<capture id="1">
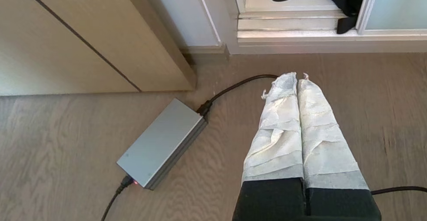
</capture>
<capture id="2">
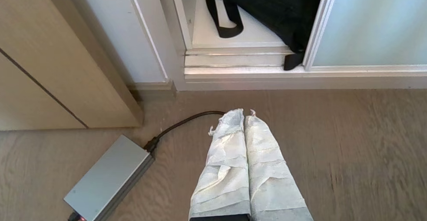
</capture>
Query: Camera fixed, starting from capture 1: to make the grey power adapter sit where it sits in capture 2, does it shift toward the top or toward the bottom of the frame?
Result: Toward the bottom.
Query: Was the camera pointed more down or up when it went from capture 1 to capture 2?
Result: Up.
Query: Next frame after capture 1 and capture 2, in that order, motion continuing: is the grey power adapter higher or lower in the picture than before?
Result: Lower.
